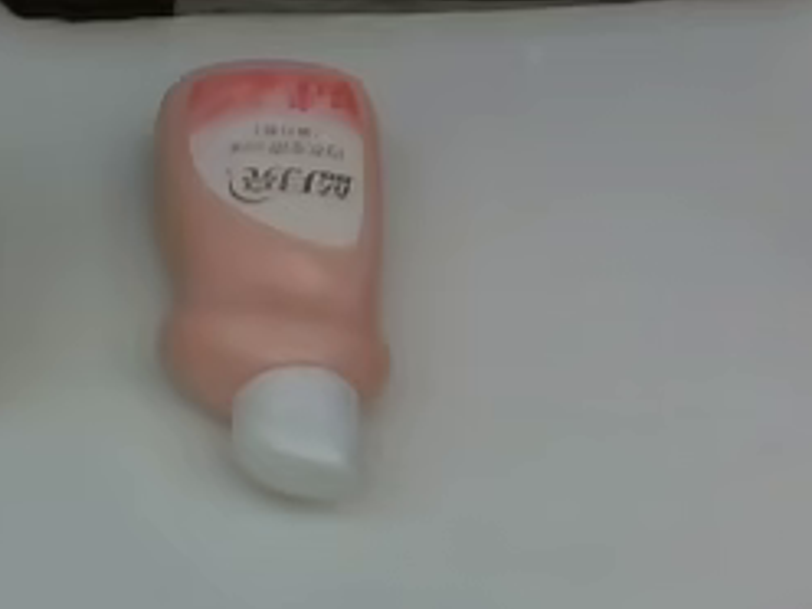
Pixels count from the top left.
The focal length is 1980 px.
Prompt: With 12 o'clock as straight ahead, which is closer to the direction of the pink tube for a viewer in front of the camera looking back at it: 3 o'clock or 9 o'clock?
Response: 3 o'clock

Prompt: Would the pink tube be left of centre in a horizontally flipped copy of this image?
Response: no

